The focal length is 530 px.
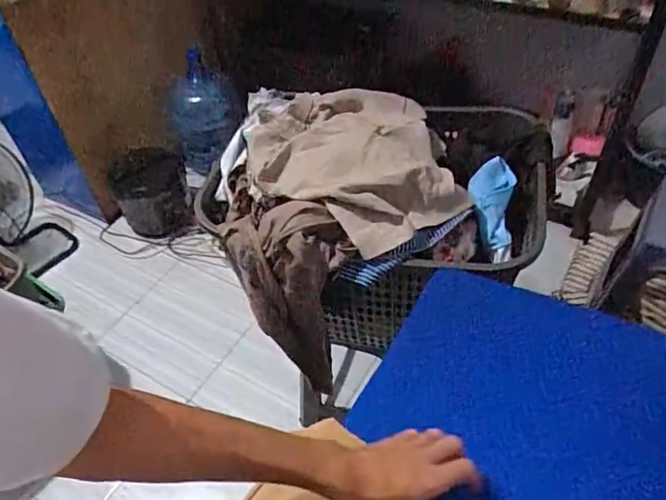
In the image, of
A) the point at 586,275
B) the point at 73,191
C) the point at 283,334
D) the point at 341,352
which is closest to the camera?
the point at 283,334

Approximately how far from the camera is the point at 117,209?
2.027 meters

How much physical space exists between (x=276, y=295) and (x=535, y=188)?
0.446 metres

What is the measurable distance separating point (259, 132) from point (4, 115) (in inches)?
58.63

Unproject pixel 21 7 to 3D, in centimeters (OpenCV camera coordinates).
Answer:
(-89.0, -69.3, 150.8)

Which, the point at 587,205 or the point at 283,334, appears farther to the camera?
the point at 587,205

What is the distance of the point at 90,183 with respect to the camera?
6.632ft

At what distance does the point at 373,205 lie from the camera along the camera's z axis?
2.576ft

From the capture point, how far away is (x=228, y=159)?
0.909m

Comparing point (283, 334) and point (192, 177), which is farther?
point (192, 177)

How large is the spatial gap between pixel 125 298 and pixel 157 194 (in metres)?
0.396

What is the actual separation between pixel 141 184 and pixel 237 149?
3.666ft

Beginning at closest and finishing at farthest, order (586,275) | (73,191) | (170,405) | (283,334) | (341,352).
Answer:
(170,405)
(283,334)
(341,352)
(586,275)
(73,191)

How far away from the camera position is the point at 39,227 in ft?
6.935

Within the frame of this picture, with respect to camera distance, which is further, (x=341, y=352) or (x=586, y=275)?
(x=586, y=275)

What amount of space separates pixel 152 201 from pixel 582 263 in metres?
1.497

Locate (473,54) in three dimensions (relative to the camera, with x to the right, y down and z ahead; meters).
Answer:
(0.467, -0.650, 1.752)

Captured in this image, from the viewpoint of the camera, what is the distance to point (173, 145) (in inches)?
86.66

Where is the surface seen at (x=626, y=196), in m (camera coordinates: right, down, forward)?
(1.012, -0.185, 1.818)

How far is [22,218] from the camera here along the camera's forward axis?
199.9 cm

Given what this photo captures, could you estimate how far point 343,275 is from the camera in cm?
79.8

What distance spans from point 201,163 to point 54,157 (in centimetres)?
53.8

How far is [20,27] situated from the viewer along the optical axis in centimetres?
155.2
